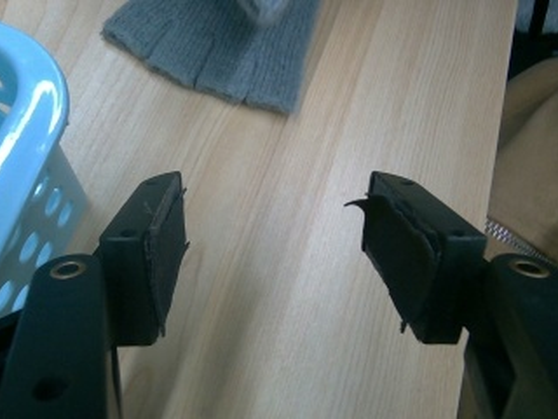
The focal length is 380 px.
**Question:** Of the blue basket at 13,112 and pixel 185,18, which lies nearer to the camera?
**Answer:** the blue basket at 13,112

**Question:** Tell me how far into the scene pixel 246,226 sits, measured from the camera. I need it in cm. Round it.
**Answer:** approx. 16 cm

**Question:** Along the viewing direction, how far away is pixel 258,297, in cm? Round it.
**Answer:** approx. 15 cm

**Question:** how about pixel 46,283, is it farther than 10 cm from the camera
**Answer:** no

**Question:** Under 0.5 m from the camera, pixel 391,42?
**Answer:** yes

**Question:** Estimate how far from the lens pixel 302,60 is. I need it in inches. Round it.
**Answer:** approx. 8 in

